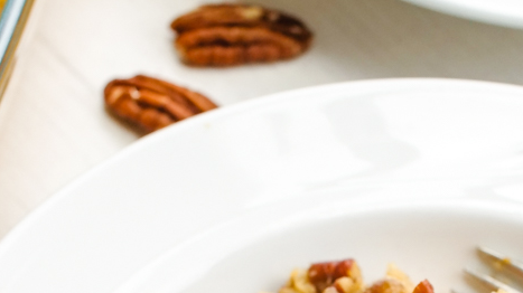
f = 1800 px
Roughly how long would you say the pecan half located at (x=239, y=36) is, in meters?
Roughly 0.037 meters at its longest.
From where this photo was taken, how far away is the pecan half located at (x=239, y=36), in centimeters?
Close to 48.4 centimeters.
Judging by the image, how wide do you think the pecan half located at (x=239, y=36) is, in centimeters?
Maybe 1.6 centimeters.
